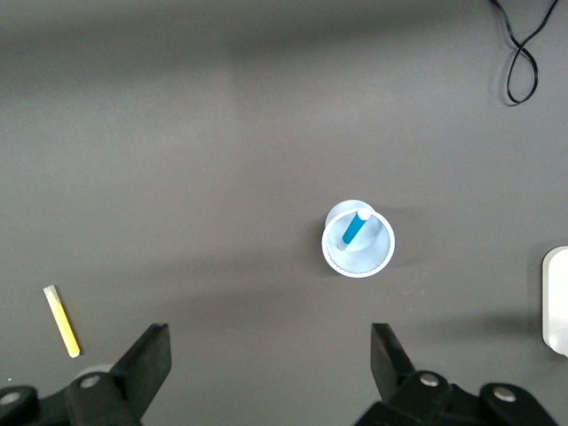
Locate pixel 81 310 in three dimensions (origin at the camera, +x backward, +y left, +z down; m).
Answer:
(-0.586, 0.353, 0.165)

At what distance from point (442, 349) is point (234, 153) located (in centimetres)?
45.4

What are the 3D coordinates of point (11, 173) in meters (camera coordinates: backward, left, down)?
(-0.551, 0.446, -0.066)

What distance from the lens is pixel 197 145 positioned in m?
0.52

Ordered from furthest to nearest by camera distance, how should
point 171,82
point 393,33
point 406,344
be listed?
point 406,344 > point 171,82 > point 393,33

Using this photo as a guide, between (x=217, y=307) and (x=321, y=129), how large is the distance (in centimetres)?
33.0

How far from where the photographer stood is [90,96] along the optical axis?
1.705ft

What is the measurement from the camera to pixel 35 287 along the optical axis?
1.920ft

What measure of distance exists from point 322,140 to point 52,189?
43.9 centimetres

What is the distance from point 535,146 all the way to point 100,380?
58.2 centimetres

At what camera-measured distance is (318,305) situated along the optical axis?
55.4 centimetres

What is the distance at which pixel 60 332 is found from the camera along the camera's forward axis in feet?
1.92

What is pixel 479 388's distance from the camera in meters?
0.56

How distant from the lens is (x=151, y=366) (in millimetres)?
131

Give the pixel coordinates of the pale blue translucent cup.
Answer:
(357,242)

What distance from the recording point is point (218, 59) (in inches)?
19.57

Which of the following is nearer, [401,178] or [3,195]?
[401,178]

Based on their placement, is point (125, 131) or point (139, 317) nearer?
point (125, 131)
